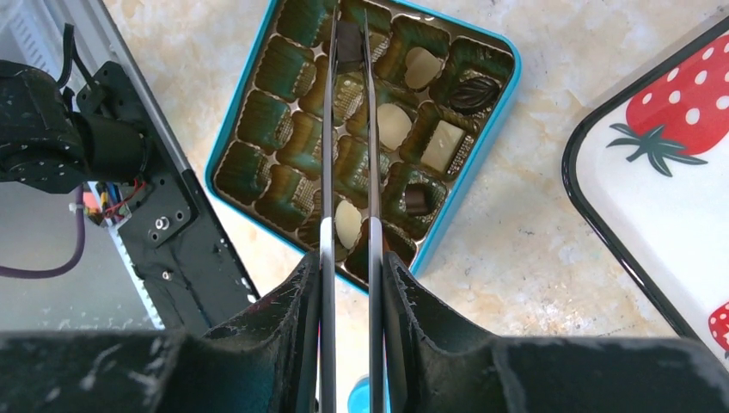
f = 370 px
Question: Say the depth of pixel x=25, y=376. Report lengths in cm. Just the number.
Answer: 3.1

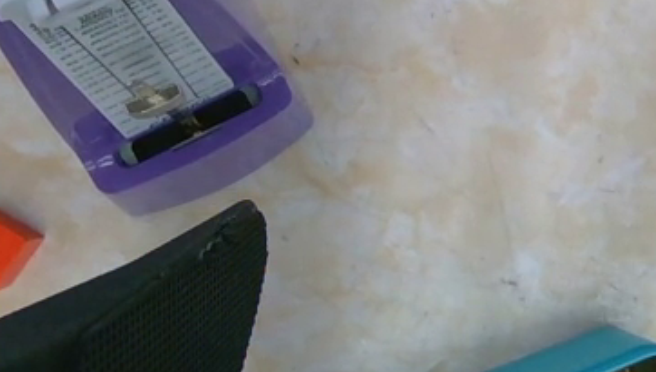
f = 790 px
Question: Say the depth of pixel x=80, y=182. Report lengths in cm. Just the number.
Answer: 37.7

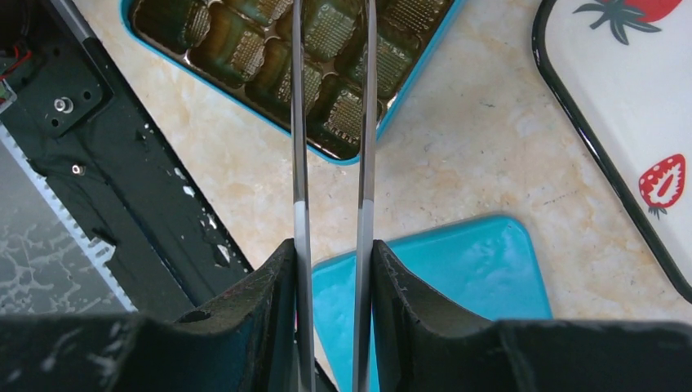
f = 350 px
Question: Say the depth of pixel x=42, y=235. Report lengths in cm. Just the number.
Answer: 32.3

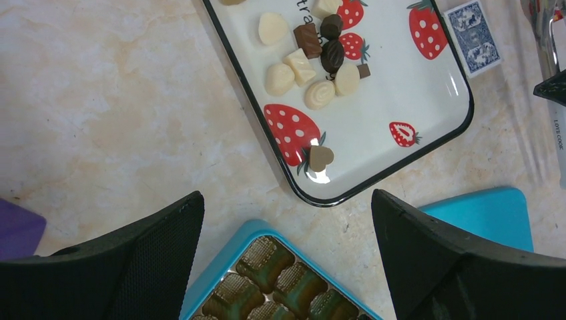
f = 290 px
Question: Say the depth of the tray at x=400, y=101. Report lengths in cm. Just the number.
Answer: 35.2

